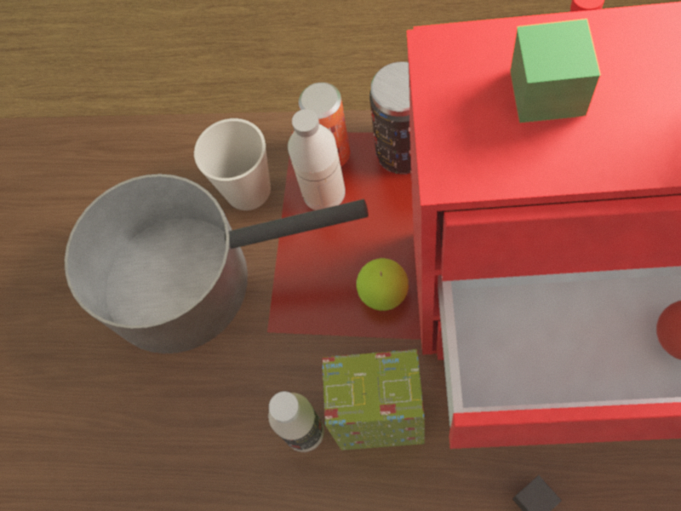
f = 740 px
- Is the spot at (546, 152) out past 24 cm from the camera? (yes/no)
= yes
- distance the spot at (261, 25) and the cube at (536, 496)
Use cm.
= 173
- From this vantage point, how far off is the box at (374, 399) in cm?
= 74
